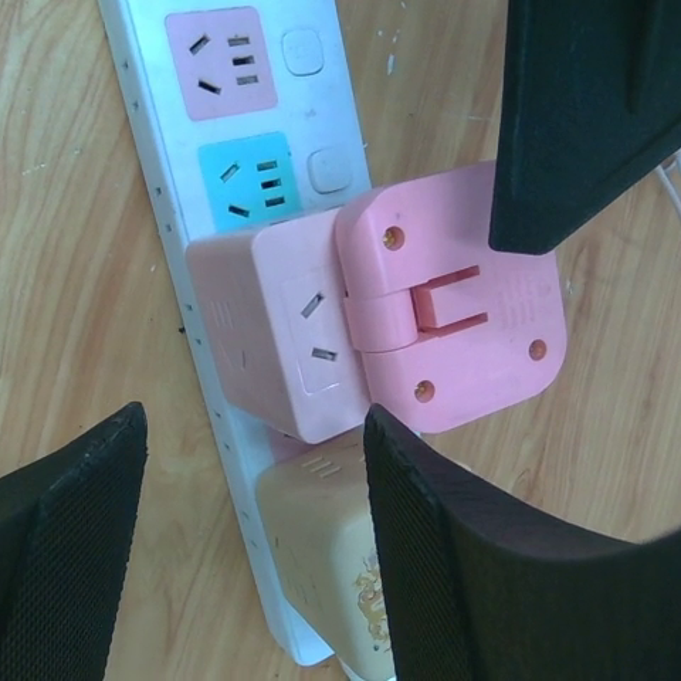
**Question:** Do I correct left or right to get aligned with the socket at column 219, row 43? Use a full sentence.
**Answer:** To grasp the socket at column 219, row 43, the jaws have to slide left.

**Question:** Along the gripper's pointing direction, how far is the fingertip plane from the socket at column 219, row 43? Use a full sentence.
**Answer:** Along the tool axis, the socket at column 219, row 43 sits beyond the tool tip by 123 mm.

